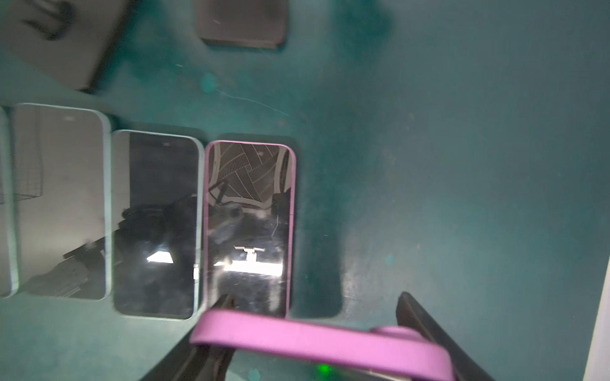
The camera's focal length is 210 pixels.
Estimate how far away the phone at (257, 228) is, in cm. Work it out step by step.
Physical span ≈ 7.5 cm
Edge pixels: (203, 226), (292, 230)
Span in the image = √((292 − 203)² + (230 − 226)²) = 89 px
Depth = focal length × physical span ÷ span in the image = 210 × 7.5 ÷ 89 = 17.7 cm
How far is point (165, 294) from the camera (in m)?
0.18
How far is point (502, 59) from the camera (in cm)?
18.5
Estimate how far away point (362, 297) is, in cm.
19.4
